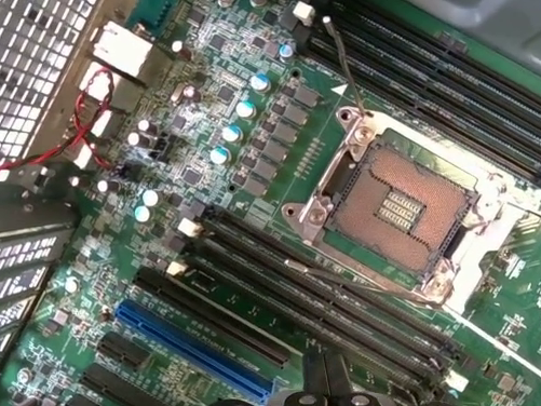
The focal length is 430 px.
1. How far do you reckon the surface at (35, 305) is from the empty processor socket at (406, 211)? Report lengths in centimeters. No need to be exact. Return JSON.
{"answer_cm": 21}
2. How far do you reckon the surface at (452, 262) is from the surface at (190, 359)? Report lengths in centimeters. No need to be exact. Return JSON.
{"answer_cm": 14}
3. How far do you reckon the surface at (258, 340) is from the surface at (2, 388)? Report lengths in centimeters. No need to be exact. Return JSON.
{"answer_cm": 15}
